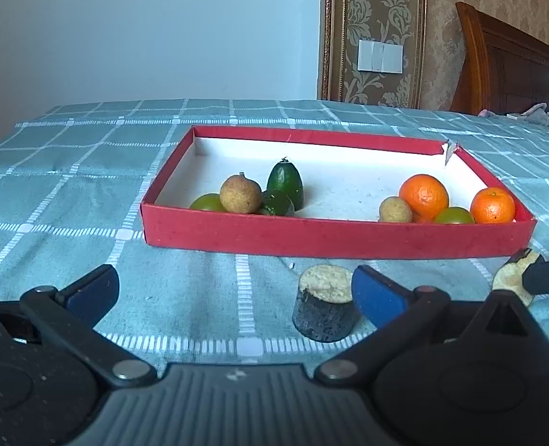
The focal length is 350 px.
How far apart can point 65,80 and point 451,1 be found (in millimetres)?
1306

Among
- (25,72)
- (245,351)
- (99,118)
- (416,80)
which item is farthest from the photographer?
(416,80)

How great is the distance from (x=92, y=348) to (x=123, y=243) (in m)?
0.189

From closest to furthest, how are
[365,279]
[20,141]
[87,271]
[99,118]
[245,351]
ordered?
1. [365,279]
2. [245,351]
3. [87,271]
4. [20,141]
5. [99,118]

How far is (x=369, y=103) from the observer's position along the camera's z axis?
3.232 ft

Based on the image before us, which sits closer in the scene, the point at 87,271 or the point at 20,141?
the point at 87,271

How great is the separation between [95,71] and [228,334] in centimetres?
79.9

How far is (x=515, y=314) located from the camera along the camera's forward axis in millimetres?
80

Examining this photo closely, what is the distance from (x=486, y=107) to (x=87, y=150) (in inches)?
50.18

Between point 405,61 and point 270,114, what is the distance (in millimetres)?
649

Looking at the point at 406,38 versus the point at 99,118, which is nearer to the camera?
the point at 99,118

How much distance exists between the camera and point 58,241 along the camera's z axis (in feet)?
0.756

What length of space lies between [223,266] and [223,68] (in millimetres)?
740

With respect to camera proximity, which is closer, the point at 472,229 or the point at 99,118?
the point at 472,229

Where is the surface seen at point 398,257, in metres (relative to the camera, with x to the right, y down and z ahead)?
(0.089, 0.026, 0.242)

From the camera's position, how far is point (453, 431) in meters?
0.045

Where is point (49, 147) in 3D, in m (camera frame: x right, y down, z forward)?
(-0.299, -0.094, 0.394)

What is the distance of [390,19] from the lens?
0.878m

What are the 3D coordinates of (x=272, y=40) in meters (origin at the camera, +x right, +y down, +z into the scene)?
(0.003, -0.471, 0.834)

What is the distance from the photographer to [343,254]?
24.0 centimetres

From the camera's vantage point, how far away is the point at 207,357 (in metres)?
0.165

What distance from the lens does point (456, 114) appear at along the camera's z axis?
71.8 cm

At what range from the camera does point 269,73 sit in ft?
2.879
